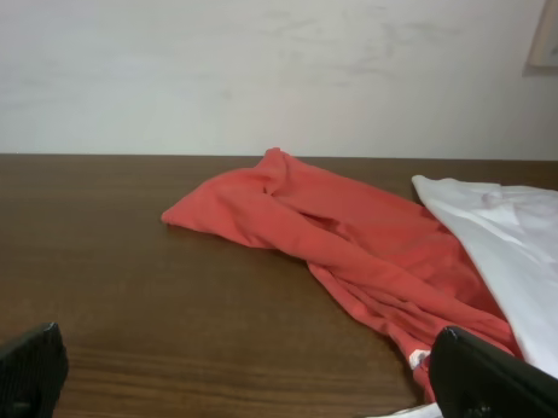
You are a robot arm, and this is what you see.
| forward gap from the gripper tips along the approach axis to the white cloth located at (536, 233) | 293 mm. |
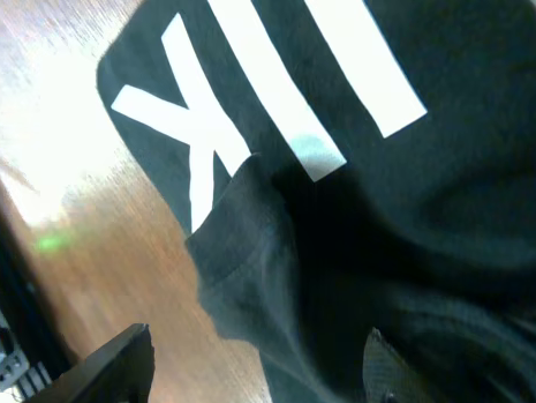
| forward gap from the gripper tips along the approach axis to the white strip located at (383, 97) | 38 mm. |
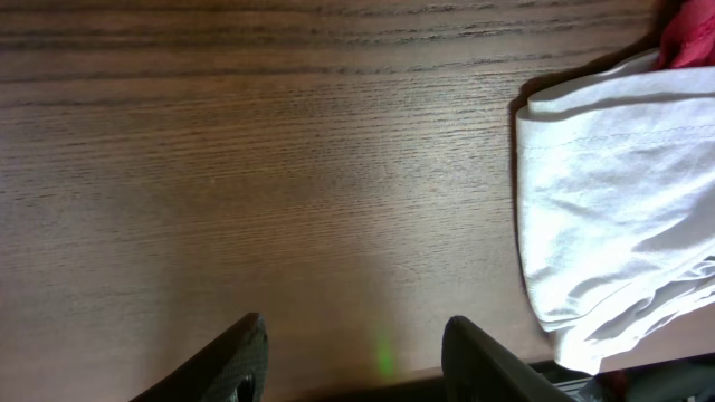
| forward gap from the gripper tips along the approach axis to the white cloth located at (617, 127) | 81 mm. |
